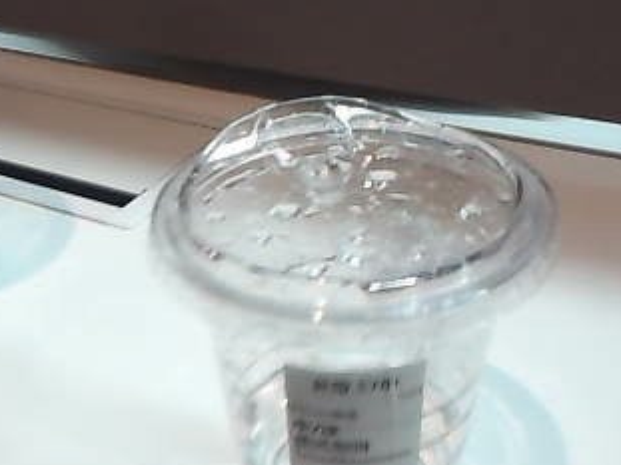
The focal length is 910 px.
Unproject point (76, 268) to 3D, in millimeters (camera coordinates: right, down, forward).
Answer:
(-103, 16, 394)

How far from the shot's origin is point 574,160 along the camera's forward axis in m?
0.464

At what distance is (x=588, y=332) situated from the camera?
1.144 feet

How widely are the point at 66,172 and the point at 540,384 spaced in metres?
0.270

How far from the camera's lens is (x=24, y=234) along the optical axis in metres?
0.421

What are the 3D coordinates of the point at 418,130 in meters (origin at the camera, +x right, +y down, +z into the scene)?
(0.028, -0.027, 0.247)

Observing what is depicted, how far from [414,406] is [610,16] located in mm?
268

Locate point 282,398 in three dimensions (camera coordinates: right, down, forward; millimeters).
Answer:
(-7, 39, 213)

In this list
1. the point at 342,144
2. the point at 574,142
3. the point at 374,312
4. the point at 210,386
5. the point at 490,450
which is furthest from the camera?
the point at 574,142

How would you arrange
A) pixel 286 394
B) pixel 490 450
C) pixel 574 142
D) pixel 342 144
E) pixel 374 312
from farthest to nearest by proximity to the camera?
pixel 574 142, pixel 490 450, pixel 342 144, pixel 286 394, pixel 374 312

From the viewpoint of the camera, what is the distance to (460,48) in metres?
0.460

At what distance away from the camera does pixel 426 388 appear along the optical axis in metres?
0.211

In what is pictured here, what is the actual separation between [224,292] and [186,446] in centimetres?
11.9

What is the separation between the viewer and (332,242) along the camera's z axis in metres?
0.211

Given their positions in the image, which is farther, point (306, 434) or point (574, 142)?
point (574, 142)

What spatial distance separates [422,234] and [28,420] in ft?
0.572

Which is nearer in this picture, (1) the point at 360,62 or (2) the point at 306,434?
(2) the point at 306,434

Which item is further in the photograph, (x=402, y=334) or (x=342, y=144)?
(x=342, y=144)

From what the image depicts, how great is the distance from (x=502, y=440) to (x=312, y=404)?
11.3 centimetres

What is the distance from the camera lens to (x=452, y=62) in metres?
0.466

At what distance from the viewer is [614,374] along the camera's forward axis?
0.328 meters

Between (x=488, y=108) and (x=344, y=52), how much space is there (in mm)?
89

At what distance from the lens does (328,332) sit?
192mm
